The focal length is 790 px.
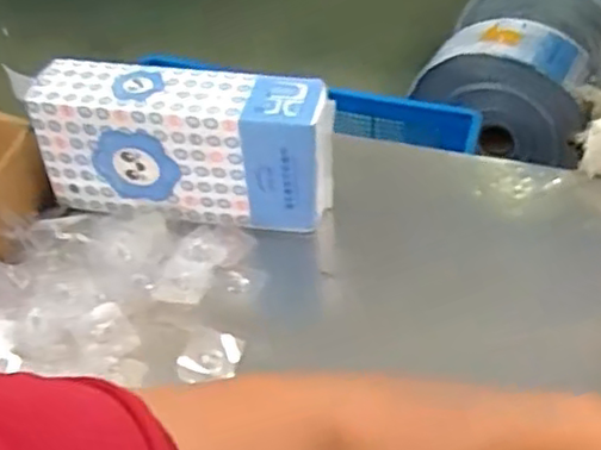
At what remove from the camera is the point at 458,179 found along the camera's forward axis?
1014 mm

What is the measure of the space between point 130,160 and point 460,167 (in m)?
0.41

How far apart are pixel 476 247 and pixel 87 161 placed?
0.52m

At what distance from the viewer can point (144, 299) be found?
0.82 metres

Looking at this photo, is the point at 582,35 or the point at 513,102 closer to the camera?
the point at 513,102

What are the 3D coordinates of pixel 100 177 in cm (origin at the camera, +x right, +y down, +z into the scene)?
(-23.0, -5.4, 91.5)

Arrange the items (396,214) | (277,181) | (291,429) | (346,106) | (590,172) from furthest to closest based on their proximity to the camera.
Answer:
1. (346,106)
2. (396,214)
3. (590,172)
4. (277,181)
5. (291,429)

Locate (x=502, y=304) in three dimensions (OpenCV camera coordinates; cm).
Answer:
(28.0, 11.0, 108.3)

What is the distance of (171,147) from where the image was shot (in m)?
0.86

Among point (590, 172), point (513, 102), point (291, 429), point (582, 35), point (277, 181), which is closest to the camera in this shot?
point (291, 429)

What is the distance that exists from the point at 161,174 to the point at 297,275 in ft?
0.63

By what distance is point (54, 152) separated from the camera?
90.4cm

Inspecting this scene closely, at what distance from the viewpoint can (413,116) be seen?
1.66 meters

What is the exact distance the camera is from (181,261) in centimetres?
85.3

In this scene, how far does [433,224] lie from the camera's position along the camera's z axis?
3.456 feet

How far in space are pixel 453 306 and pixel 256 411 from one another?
0.75 metres

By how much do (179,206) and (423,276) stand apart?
36.8 centimetres

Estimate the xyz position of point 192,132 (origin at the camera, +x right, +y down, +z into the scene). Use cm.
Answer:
(-11.5, -9.8, 84.0)

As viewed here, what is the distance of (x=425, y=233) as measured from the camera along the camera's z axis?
1.06 m

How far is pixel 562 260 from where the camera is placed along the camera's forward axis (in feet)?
3.39

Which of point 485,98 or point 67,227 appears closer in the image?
point 67,227

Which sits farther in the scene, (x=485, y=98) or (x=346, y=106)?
(x=485, y=98)

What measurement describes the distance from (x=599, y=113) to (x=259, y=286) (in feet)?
1.54
